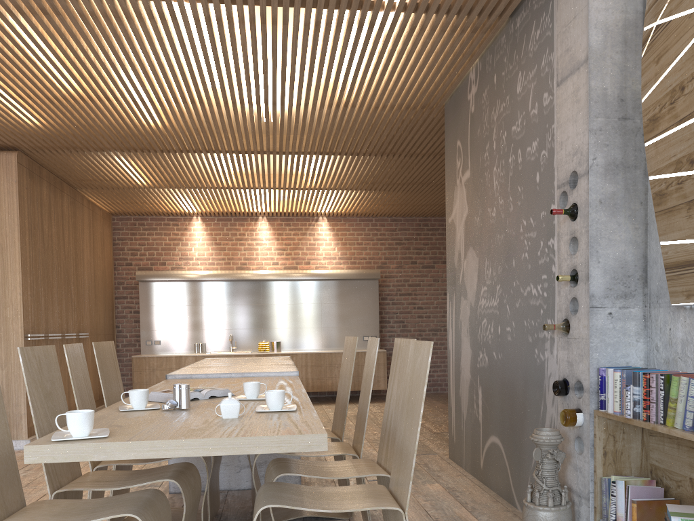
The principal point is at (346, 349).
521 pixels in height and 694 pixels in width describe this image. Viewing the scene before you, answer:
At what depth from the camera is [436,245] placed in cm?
1099

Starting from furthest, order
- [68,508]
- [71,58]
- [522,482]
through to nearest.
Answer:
[71,58]
[522,482]
[68,508]

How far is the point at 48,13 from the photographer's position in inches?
148

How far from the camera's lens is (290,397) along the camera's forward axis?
125 inches

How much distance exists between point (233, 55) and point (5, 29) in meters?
1.49

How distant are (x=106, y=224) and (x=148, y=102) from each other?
16.3 ft

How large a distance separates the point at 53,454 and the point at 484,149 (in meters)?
3.72

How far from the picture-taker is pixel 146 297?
9989 mm

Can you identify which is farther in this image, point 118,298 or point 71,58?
point 118,298

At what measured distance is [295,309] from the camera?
10.3 meters

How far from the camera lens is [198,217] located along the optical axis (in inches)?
412

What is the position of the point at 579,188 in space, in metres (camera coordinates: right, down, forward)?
(1.22, -0.85, 3.11)

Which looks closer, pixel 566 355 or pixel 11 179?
pixel 566 355

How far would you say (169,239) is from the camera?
10.4 m

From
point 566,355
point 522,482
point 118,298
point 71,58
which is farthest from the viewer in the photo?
point 118,298

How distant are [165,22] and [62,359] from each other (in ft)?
16.4

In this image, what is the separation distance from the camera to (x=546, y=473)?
3.16 metres

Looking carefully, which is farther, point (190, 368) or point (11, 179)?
point (11, 179)

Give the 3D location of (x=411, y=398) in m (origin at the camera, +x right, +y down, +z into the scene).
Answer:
(0.27, 0.20, 2.50)

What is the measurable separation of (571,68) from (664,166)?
0.91 meters

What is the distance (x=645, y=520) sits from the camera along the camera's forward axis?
279cm

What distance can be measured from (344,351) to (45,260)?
15.7 ft

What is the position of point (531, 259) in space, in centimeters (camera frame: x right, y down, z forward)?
(115, -56, 371)
